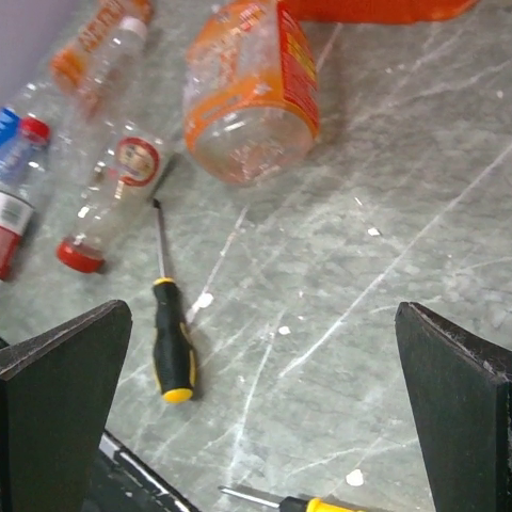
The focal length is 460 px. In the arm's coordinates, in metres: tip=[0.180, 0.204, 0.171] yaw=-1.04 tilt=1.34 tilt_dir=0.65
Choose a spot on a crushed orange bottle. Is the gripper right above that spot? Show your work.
Crushed orange bottle: at (252, 91)
Where the gripper would land: (399, 387)
Gap right in the image ≈ -0.062 m
Gap up in the image ≈ 0.200 m
Image right, in the arm's axes = (cos(yaw), sin(yaw)) = (cos(-1.04), sin(-1.04)) = (0.506, -0.862)
Image up, in the arm's axes = (-sin(yaw), cos(yaw)) = (0.862, 0.506)
Move = gap right · image right + gap up · image up = -0.062 · (0.506, -0.862) + 0.200 · (0.862, 0.506) = (0.141, 0.155) m
New position = tip + move = (0.180, 0.204) + (0.141, 0.155) = (0.321, 0.359) m
Length of the move = √(0.141² + 0.155²) = 0.210 m
Lined up (within 0.02 m)? 0.210 ≥ 0.02, so no
